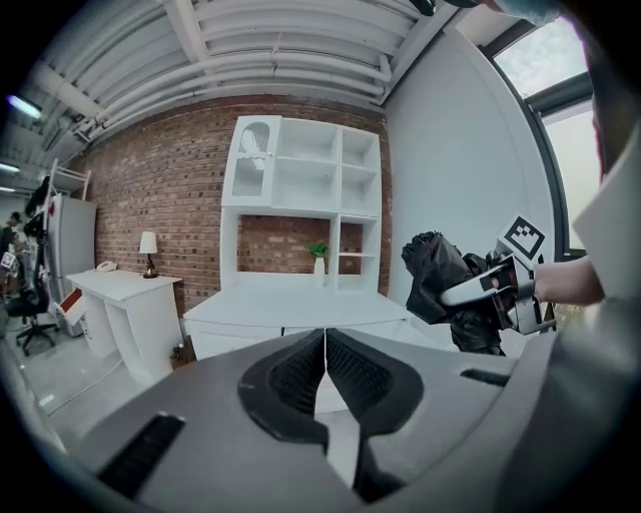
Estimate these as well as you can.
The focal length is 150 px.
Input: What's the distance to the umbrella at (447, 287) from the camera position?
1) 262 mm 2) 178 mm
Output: 2
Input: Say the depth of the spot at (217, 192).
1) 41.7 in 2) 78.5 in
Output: 1
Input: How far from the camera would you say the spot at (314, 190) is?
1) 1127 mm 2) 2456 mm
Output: 1
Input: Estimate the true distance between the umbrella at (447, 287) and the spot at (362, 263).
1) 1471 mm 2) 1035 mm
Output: 2
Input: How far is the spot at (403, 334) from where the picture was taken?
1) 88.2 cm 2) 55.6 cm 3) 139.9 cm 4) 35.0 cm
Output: 2
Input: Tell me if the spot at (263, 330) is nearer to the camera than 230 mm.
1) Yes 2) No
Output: 2
